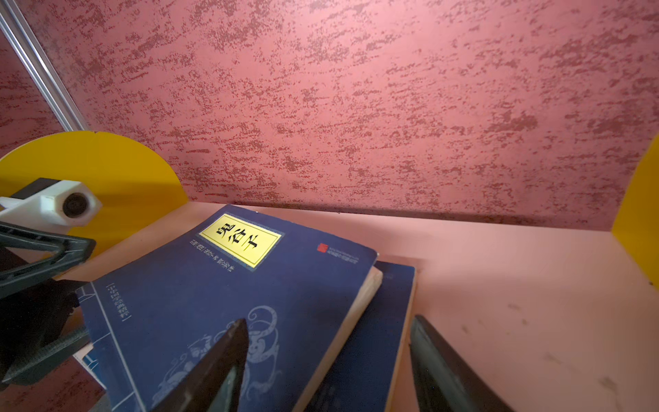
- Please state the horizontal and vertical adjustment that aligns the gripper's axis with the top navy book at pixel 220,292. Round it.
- 7 cm left and 4 cm down
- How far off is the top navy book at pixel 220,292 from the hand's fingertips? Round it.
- ~10 cm
